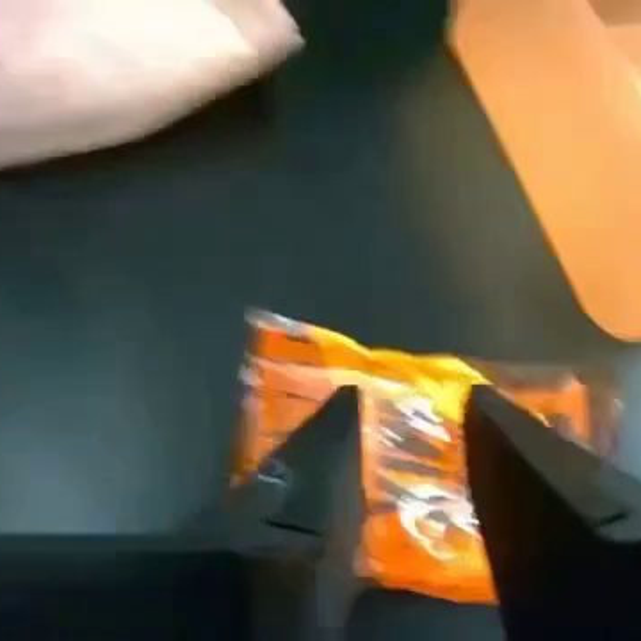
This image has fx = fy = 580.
the orange-brown foil packet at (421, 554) forward separation from fingertips along the tool axis - 0.6 in
wrist image vertical delta from the gripper's centerline to the orange-brown foil packet - down 1.9 in
